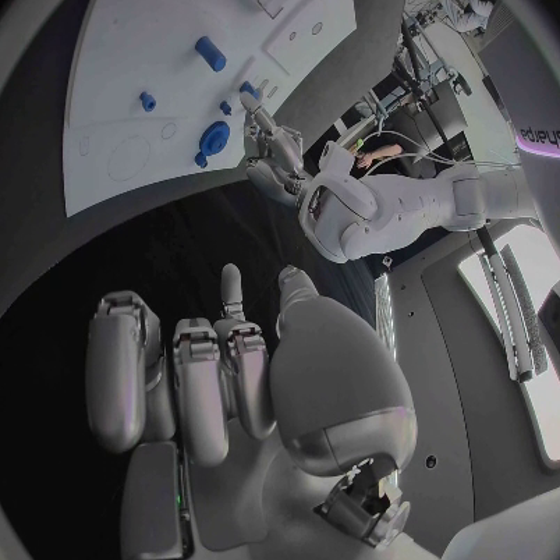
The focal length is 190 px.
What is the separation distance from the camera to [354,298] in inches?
72.85

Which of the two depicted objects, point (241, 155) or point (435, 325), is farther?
point (435, 325)

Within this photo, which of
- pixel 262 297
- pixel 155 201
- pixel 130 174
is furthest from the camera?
pixel 262 297

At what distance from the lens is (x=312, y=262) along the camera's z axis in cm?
136.5

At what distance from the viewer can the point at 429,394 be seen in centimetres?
107.6

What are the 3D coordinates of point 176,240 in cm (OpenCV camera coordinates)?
(-35.4, -11.5, 58.3)

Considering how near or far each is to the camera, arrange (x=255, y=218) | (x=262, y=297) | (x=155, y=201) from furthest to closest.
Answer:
(x=255, y=218) → (x=262, y=297) → (x=155, y=201)

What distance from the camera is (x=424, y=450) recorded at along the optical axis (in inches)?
32.34

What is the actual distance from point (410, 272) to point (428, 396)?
5.834 feet

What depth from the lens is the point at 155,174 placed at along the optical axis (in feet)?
0.815

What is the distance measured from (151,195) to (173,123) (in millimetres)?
130

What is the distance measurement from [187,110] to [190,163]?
4.38 inches

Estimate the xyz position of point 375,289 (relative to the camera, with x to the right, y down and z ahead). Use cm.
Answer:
(157.1, 9.8, 285.4)

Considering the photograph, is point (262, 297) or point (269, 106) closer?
point (269, 106)

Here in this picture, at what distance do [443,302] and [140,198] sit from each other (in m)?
2.411

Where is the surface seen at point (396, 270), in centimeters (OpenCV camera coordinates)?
(192.9, -15.1, 277.1)

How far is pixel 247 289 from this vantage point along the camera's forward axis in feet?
2.454

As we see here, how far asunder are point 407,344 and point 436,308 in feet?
1.596

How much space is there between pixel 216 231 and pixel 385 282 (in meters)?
2.842

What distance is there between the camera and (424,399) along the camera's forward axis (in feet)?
3.576

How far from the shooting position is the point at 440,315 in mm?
1493

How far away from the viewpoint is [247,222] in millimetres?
925

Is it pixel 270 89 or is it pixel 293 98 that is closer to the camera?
pixel 270 89
